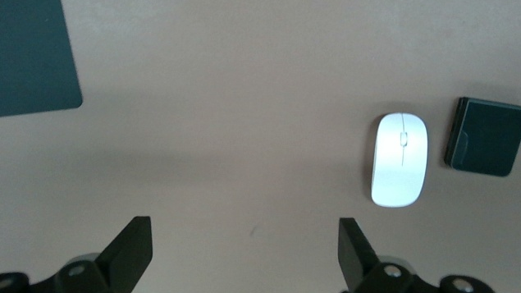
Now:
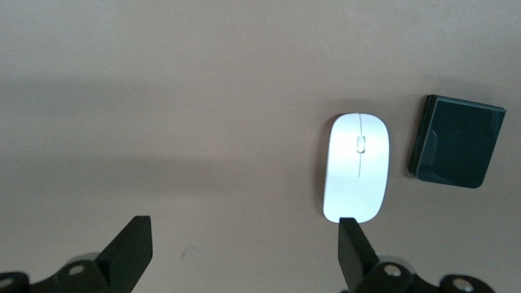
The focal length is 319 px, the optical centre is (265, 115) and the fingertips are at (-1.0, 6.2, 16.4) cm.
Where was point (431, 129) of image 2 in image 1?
[464, 126]
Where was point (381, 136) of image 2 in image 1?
[420, 132]
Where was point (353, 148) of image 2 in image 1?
[397, 142]
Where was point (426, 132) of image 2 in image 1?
[459, 129]
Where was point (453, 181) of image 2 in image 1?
[484, 171]
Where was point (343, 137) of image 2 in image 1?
[388, 133]
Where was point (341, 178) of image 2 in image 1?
[386, 167]
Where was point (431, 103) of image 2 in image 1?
[463, 104]
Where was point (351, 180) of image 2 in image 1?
[395, 168]
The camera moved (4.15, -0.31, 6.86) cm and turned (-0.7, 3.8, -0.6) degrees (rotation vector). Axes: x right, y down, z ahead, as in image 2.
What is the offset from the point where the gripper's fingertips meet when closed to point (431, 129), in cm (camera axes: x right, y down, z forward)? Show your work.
Same point in image 1: (464, 126)
Lens distortion: small
Corrected for the turn = (464, 126) rotated by (0.7, -3.8, 0.6) degrees = (436, 124)
Parallax in x = 436 - 431 = 5 px, too small to triangulate
Depth by eye ≈ 29.9 cm
Right of the camera ≈ 15.8 cm
Down from the camera ≈ 1.3 cm
From the fingertips = (right, down, depth) - fingertips = (15.8, 1.3, 29.9) - (-1.0, 6.2, 16.4) = (16.8, -4.9, 13.5) cm
Would closing now pinch that exact spot? no
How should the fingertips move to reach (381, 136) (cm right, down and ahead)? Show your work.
Same point in image 1: (420, 132)
Lens distortion: small, but the point shifts too little to triangulate reliably
Depth by eye ≈ 29.3 cm
Right of the camera = (x - centre x) * depth / focal length = (381 - 265) * 29.3 / 319 = 10.7 cm
Down from the camera = (y - centre y) * depth / focal length = (136 - 115) * 29.3 / 319 = 1.9 cm
From the fingertips = (right, down, depth) - fingertips = (10.7, 1.9, 29.3) - (-1.0, 6.2, 16.4) = (11.7, -4.3, 12.9) cm
Would closing now pinch that exact spot? no
